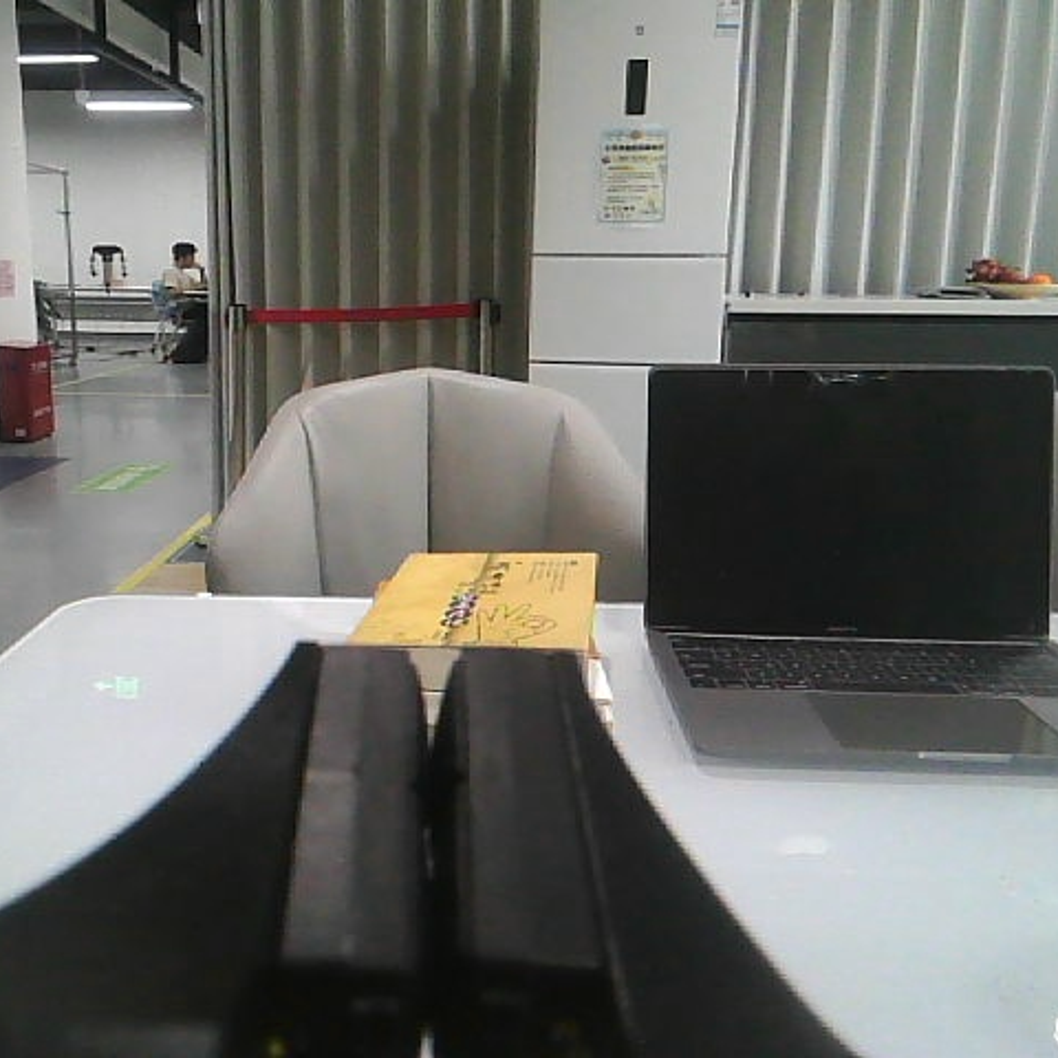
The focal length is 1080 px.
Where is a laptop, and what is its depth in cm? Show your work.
Pixel: (847, 519)
Edge pixels: (649, 567), (1048, 567)
Apparent span = 1048 - 649 = 399 px
True span ≈ 29.4 cm
Depth = focal length × true span / apparent span = 1080 × 29.4 / 399 = 79.6 cm
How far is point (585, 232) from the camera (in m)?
3.288
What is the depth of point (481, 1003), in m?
0.070
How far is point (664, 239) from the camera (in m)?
3.261
